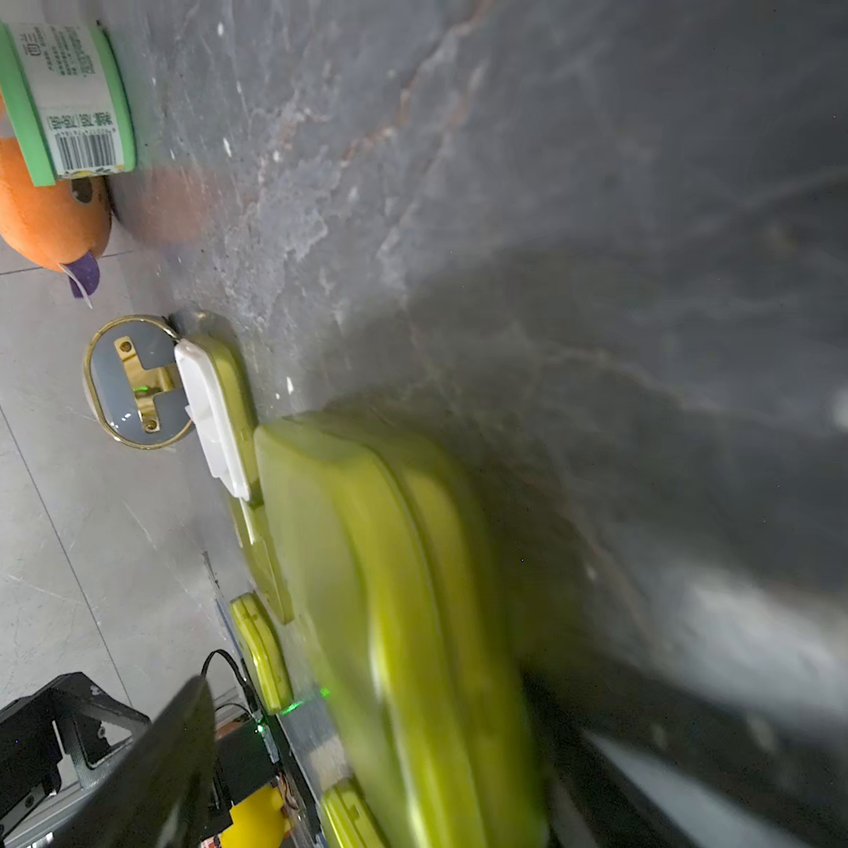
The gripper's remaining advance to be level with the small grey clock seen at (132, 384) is 22 centimeters.
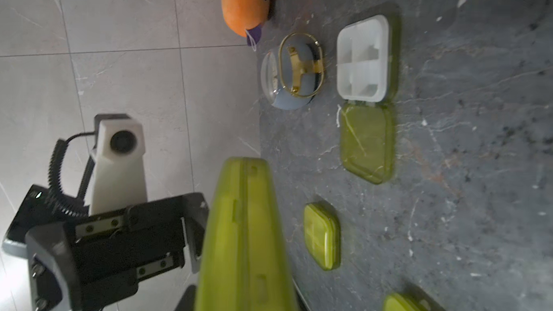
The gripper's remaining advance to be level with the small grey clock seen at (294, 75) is 28 centimeters.
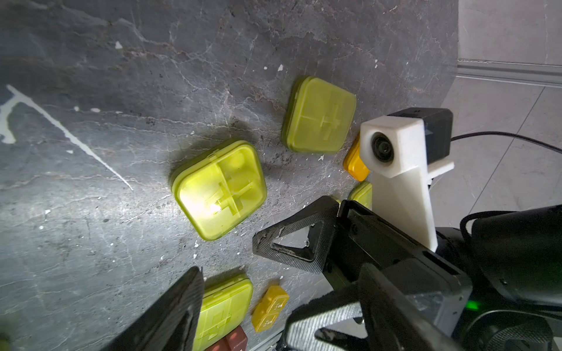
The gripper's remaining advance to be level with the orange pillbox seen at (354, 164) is 21 centimeters.
